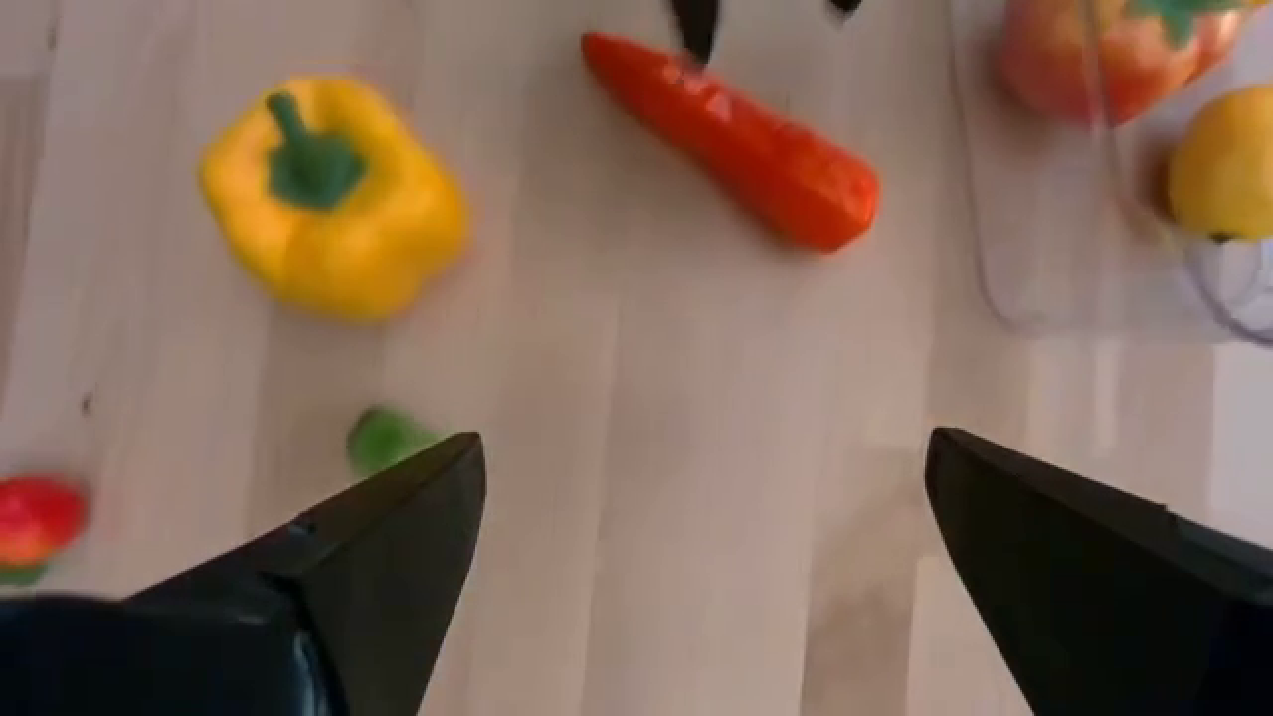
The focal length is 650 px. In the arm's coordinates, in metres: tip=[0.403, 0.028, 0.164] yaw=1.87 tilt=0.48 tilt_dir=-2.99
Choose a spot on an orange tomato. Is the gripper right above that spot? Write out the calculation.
Orange tomato: at (1094, 48)
Going straight down, the gripper lands at: (630, 447)
Error right in the image: about 0.177 m
Error up in the image: about 0.156 m
Image right, in the arm's axes = (cos(yaw), sin(yaw)) = (cos(1.87), sin(1.87)) = (-0.295, 0.956)
Image up, in the arm's axes = (-sin(yaw), cos(yaw)) = (-0.956, -0.295)
Move = error right * image right + error up * image up = 0.177 * (-0.295, 0.956) + 0.156 * (-0.956, -0.295) = (-0.201, 0.123) m
Target = tip + move = (0.403, 0.028) + (-0.201, 0.123) = (0.202, 0.151) m
Distance to move = sqrt((-0.201)^2 + 0.123^2) = 0.236 m
Lined up (within 0.02 m)? 0.236 >= 0.02, so no
